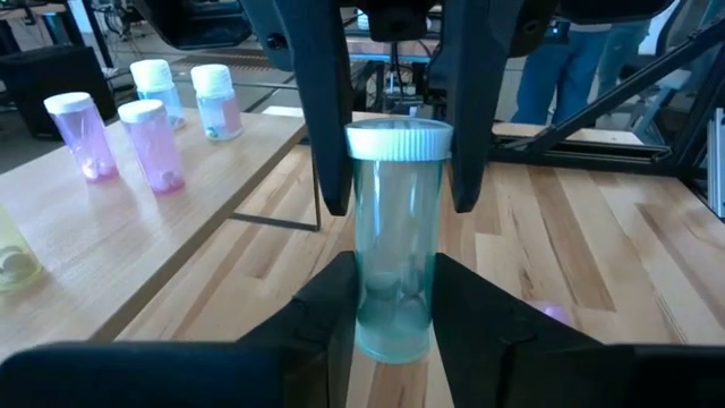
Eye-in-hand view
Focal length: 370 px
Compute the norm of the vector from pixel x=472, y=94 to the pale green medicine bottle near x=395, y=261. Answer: The distance is about 47 mm.
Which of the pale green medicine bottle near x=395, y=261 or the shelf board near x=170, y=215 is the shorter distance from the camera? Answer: It's the pale green medicine bottle.
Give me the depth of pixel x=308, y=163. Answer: Roughly 609 mm from the viewpoint.
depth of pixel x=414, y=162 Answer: About 86 mm from the camera.
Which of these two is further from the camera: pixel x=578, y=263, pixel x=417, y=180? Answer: The more distant is pixel x=578, y=263.
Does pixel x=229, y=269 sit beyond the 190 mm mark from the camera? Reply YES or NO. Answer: YES
